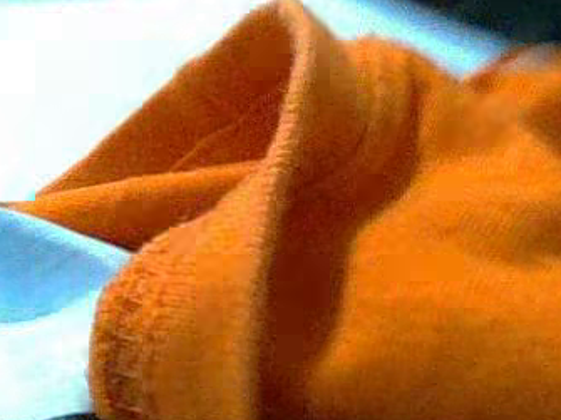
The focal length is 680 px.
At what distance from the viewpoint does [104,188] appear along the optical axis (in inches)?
3.33

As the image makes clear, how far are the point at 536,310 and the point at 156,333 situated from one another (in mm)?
34

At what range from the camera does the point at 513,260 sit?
68mm

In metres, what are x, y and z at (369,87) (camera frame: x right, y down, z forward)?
(0.010, -0.014, 0.083)

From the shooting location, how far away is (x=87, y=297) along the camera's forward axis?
0.073 m

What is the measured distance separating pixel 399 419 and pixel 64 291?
0.038m

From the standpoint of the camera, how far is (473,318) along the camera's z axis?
60 millimetres

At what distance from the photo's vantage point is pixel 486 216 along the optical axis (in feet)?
0.235

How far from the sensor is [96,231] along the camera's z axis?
3.24 inches

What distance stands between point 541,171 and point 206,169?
4.1 centimetres

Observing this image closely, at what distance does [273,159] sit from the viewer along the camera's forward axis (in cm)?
6.8

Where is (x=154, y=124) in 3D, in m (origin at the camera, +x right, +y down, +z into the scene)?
(-0.018, -0.012, 0.099)

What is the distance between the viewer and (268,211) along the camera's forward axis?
0.062m

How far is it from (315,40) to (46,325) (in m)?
0.043

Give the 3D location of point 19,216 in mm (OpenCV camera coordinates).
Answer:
(-29, 1, 74)

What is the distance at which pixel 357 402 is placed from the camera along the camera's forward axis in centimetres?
6.0

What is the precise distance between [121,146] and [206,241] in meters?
0.042
